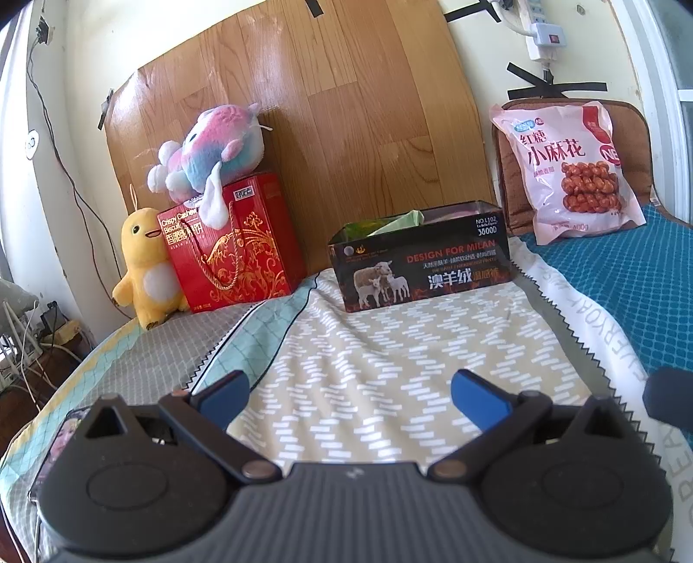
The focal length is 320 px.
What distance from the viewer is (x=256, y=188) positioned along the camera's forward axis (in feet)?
1.45

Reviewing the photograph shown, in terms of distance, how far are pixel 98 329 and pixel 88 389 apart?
356 mm

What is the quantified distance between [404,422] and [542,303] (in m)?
0.18

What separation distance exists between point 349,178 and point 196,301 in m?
0.34

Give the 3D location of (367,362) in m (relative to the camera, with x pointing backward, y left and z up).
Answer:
(-0.269, -0.011, -0.055)

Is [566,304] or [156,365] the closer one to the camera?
[566,304]

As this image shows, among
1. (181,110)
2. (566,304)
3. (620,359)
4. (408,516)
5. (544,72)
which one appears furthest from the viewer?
(181,110)

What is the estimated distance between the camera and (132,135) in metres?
0.51

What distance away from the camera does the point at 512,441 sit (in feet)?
0.21

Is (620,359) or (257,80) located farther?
(257,80)

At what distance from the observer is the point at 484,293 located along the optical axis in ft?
1.09

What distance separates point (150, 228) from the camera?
1.560 feet

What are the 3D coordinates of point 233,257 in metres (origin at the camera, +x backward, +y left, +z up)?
(-0.488, 0.194, 0.064)

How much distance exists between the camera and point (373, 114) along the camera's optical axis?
46.4 centimetres

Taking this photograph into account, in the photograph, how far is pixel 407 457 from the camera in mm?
175

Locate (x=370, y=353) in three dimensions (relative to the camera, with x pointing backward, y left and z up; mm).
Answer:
(-280, -14, -49)

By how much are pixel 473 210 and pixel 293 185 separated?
12.11 inches

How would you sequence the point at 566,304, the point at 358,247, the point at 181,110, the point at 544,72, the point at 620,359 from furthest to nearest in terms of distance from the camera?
1. the point at 181,110
2. the point at 544,72
3. the point at 358,247
4. the point at 566,304
5. the point at 620,359

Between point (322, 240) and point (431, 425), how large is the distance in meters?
0.44

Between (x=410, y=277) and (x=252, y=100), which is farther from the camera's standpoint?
(x=252, y=100)

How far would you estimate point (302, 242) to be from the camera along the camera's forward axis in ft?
1.89

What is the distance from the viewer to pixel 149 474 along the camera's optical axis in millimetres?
49

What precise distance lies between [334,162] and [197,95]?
31.2 cm
